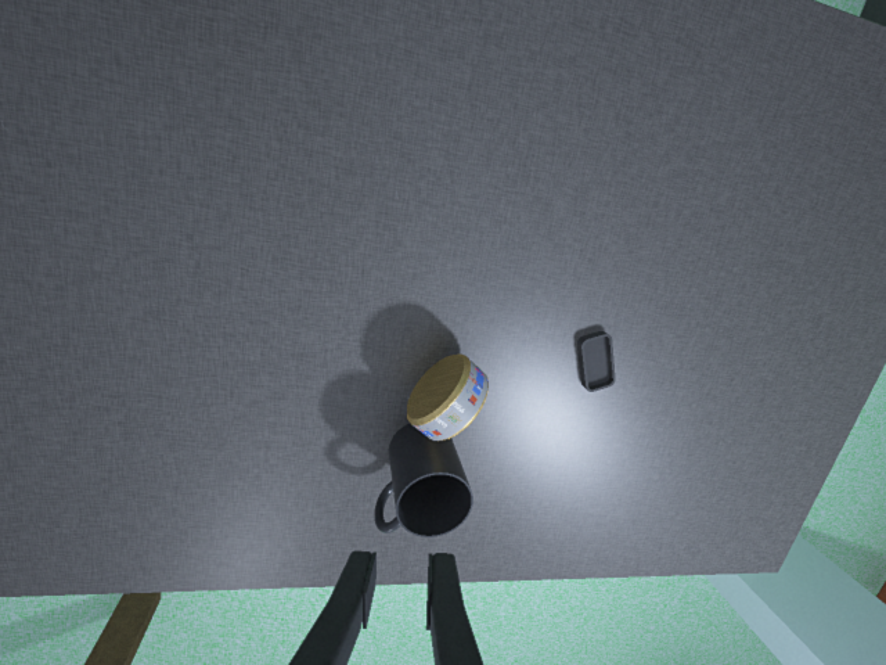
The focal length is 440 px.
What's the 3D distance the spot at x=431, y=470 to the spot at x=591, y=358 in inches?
8.9
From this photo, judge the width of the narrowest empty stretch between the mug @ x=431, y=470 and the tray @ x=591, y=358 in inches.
6.5
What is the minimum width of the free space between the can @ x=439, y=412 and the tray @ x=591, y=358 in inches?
4.8
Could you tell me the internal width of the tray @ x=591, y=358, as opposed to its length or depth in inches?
1.2
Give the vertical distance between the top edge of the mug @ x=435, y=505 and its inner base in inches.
3.4
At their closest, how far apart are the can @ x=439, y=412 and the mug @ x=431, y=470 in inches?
0.4
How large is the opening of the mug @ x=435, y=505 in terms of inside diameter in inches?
2.8
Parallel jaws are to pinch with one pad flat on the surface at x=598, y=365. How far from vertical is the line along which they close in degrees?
0
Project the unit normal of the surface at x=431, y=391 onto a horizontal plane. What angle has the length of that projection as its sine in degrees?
90
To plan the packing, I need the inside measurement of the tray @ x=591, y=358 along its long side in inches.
2.4
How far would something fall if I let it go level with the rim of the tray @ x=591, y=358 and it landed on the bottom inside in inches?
0.3
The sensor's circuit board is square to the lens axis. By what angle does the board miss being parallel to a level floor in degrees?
22
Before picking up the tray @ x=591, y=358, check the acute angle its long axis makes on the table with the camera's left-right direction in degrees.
77
